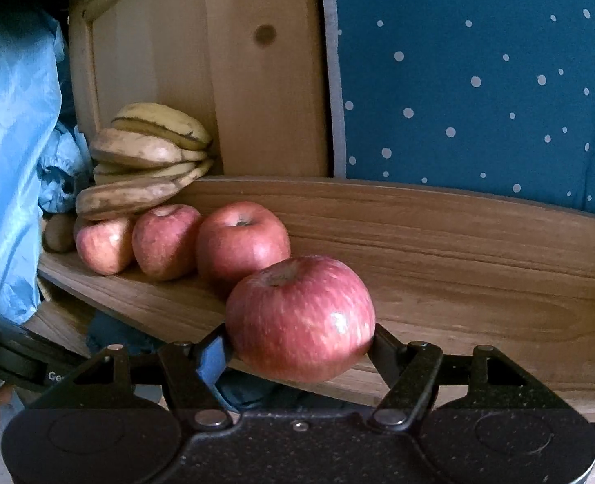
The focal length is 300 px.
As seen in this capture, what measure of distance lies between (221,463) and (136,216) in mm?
254

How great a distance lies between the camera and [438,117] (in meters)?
0.166

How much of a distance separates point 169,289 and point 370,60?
22.2 centimetres

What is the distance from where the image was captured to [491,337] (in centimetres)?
15.1

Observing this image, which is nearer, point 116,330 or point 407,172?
point 407,172

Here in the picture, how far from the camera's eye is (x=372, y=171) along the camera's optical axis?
20.5 centimetres

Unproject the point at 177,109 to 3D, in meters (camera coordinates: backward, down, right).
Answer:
(-0.246, -0.122, -0.109)

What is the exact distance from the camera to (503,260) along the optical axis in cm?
17.6

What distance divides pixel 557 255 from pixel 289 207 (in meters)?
0.204

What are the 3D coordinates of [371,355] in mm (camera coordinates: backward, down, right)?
(-116, 46, 30)

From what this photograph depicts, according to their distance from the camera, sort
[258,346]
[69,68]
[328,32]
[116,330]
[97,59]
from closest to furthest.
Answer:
[258,346] < [328,32] < [116,330] < [97,59] < [69,68]

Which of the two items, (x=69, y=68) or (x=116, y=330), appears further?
(x=69, y=68)

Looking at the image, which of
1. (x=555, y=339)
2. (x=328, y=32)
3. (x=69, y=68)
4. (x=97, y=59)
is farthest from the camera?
(x=69, y=68)

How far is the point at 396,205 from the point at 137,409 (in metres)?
0.185

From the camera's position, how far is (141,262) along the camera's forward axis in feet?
0.712

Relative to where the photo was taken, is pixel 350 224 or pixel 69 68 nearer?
pixel 350 224

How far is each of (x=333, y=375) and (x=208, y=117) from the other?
222 mm

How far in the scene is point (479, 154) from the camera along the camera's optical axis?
0.546 feet

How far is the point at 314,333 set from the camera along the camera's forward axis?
10.0cm

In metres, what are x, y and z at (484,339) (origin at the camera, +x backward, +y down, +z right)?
(-0.151, 0.057, 0.112)

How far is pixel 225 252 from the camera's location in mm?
184

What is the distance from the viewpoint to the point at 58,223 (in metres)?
0.295

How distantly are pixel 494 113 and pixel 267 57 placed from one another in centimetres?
16.0
